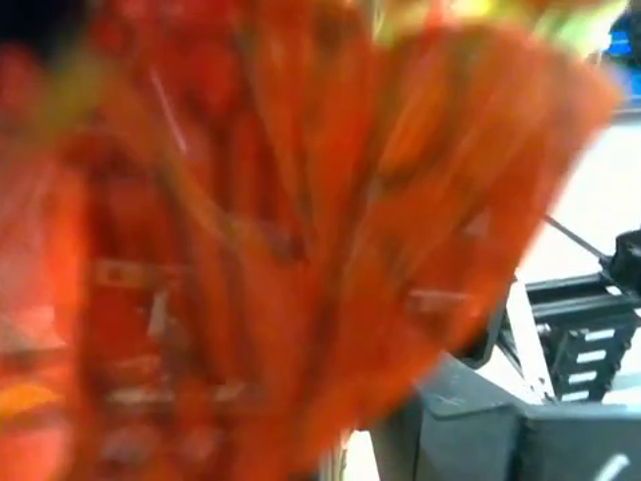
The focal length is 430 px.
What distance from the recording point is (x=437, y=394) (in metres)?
0.06

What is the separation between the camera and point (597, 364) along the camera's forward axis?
2.082ft

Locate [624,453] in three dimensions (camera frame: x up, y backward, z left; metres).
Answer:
(-0.018, -0.037, -0.026)

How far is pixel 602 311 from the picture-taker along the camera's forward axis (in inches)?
23.50

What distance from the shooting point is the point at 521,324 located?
511mm

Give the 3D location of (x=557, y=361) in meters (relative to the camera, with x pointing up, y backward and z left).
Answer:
(-0.175, -0.624, -0.342)

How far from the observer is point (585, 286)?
633mm

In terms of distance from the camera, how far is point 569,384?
64.8cm

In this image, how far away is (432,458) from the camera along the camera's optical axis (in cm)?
5.6

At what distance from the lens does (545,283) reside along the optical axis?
644mm

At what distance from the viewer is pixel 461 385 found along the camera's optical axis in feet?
0.21

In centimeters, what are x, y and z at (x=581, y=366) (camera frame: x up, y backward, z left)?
(-18.5, -63.4, -38.3)
